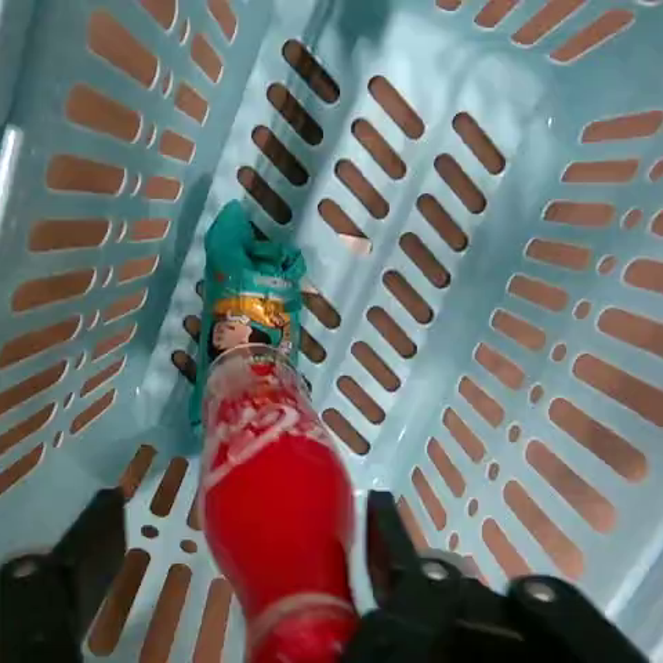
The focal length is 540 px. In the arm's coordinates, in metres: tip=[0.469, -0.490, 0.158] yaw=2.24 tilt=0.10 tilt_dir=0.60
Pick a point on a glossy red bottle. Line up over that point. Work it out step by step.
Glossy red bottle: pixel (274, 525)
Going straight down, the gripper lands at: (247, 512)
Offset right in the picture ~ 0.009 m
Offset up in the picture ~ 0.012 m (as if seen from straight overhead; perspective puts the point's pixel below the landing spot)
Picture right, in the arm's axes = (cos(yaw), sin(yaw)) = (cos(2.24), sin(2.24)) = (-0.620, 0.784)
Picture up, in the arm's axes = (-sin(yaw), cos(yaw)) = (-0.784, -0.620)
Move = offset right * picture right + offset up * picture up = 0.009 * (-0.620, 0.784) + 0.012 * (-0.784, -0.620) = (-0.015, 0.000) m
New position = tip + move = (0.469, -0.490) + (-0.015, 0.000) = (0.454, -0.490) m
Distance to move = sqrt((-0.015)**2 + 0.000**2) = 0.015 m
Already lined up (within 0.02 m)? 0.015 < 0.02, so yes
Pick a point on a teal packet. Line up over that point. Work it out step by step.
Teal packet: pixel (247, 278)
Going straight down, the gripper lands at: (247, 512)
Offset right in the picture ~ -0.007 m
Offset up in the picture ~ 0.056 m
Picture right, in the arm's axes = (cos(yaw), sin(yaw)) = (cos(2.24), sin(2.24)) = (-0.620, 0.784)
Picture up, in the arm's axes = (-sin(yaw), cos(yaw)) = (-0.784, -0.620)
Move = offset right * picture right + offset up * picture up = -0.007 * (-0.620, 0.784) + 0.056 * (-0.784, -0.620) = (-0.040, -0.040) m
New position = tip + move = (0.469, -0.490) + (-0.040, -0.040) = (0.429, -0.530) m
Distance to move = sqrt((-0.040)**2 + (-0.040)**2) = 0.057 m
Already lined up (within 0.02 m)? 0.057 >= 0.02, so no
